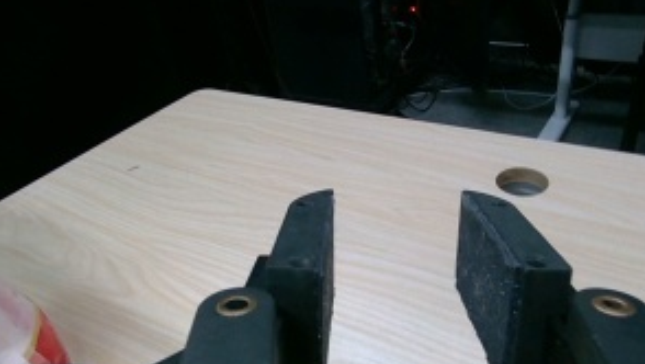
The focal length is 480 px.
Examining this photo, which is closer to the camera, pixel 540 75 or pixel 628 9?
pixel 628 9

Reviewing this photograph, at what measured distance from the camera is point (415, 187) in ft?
1.557

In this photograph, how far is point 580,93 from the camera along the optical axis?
1.801 m

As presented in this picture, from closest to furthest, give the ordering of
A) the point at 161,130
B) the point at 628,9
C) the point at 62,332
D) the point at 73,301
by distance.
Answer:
1. the point at 62,332
2. the point at 73,301
3. the point at 161,130
4. the point at 628,9

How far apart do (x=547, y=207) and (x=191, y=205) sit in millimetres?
357

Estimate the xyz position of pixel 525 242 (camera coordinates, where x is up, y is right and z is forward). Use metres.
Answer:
(-0.010, 0.034, 0.077)

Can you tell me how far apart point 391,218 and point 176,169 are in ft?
0.934

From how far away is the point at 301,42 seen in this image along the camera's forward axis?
170.4 cm

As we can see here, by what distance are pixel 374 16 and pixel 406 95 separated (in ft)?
1.169

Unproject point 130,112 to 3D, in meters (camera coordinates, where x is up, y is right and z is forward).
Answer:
(0.211, -0.585, 1.515)

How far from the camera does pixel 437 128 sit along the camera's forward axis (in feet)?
1.859

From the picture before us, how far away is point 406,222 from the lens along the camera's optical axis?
43.3 centimetres

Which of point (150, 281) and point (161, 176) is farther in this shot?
point (161, 176)

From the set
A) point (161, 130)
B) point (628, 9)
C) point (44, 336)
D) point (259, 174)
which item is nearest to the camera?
point (44, 336)

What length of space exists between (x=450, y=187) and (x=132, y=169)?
1.275ft

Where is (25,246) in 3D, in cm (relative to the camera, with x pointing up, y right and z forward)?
(-6.7, -30.6, 51.1)

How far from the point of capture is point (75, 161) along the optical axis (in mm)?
654

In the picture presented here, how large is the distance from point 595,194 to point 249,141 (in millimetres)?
401

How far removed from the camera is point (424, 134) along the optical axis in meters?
0.558

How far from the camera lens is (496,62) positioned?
6.893 feet

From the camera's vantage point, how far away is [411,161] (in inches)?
20.32

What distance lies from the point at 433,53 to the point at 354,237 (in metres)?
1.834

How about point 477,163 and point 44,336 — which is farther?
point 477,163
